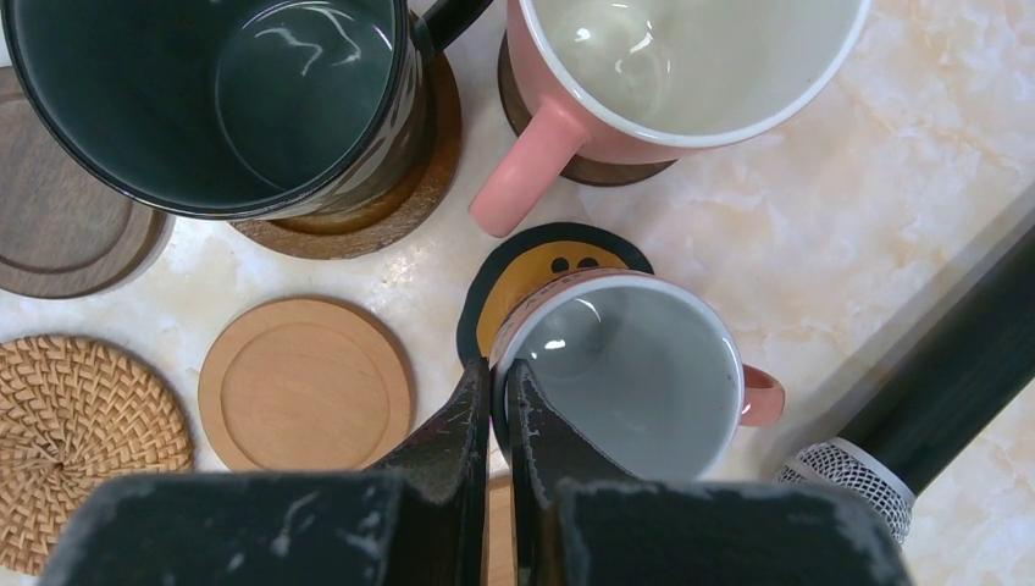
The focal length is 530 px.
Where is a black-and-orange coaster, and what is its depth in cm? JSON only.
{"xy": [536, 261], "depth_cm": 22.6}
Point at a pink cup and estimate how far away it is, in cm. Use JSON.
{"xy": [659, 72], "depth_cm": 21.5}
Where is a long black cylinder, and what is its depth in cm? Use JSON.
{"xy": [963, 366], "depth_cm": 21.6}
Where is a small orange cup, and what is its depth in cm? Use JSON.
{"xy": [623, 379], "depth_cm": 17.5}
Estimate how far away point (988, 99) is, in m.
0.232
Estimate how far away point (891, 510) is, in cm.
20.1
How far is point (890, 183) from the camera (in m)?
0.234
